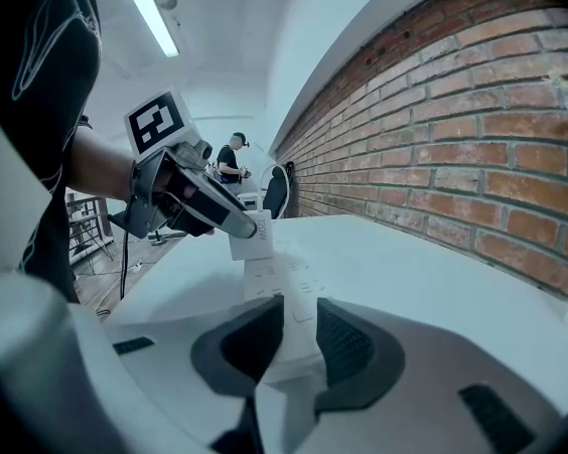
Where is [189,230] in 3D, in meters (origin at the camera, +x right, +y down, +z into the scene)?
(-0.134, 0.005, 0.201)

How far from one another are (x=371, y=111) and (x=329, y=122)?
0.340m

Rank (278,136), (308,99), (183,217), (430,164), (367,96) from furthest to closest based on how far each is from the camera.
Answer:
(278,136) > (308,99) > (367,96) > (430,164) > (183,217)

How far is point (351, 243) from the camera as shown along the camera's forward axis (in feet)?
1.055

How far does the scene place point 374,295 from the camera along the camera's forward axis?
16.0 centimetres

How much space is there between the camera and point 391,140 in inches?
14.44

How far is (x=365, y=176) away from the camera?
0.513m

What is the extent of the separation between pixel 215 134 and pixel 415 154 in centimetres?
297.6

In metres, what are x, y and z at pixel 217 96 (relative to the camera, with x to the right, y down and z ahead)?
(-1.257, -2.333, 2.130)

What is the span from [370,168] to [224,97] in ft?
10.015

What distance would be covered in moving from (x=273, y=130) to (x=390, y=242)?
189.7 cm

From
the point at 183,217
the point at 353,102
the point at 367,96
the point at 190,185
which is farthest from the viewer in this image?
the point at 353,102

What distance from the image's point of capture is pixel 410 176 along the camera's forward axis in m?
0.325

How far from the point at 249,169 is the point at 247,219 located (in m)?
2.718

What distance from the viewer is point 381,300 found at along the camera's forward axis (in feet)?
0.493

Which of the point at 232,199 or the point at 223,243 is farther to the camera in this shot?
the point at 223,243

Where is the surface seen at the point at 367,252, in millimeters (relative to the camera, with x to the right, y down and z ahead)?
(164, 51, 274)

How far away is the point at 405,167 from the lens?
13.26 inches

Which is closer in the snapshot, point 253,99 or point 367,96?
point 367,96

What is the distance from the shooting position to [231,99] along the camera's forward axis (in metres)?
2.201

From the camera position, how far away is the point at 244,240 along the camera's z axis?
18.4 centimetres

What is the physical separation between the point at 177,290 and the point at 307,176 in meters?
1.111

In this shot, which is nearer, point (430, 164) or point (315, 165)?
point (430, 164)
